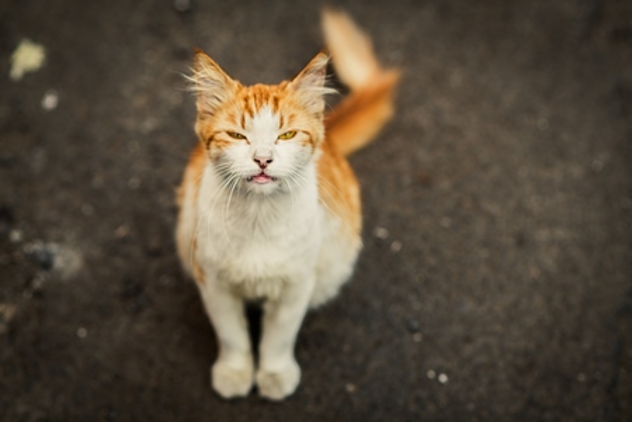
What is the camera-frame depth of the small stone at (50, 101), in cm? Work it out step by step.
Edges: (49, 90), (49, 110)
Physical span across the line of sight ~ 9.0 cm
Span in the image = 110 - 90 = 20 px
Focal length ~ 560 px
Distance from the camera = focal length * physical span / span in the image = 560 * 9.0 / 20 = 252.0 cm
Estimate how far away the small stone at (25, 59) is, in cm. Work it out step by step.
Edges: (22, 39), (22, 77)
Physical span across the line of sight ~ 17.0 cm
Span in the image = 77 - 39 = 38 px
Distance from the camera = focal length * physical span / span in the image = 560 * 17.0 / 38 = 250.5 cm
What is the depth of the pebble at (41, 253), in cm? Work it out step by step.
Edges: (24, 246), (52, 266)
Physical span across the line of sight ~ 13.2 cm
Span in the image = sqrt((52 - 24)**2 + (266 - 246)**2) = 34 px
Distance from the camera = focal length * physical span / span in the image = 560 * 13.2 / 34 = 217.4 cm
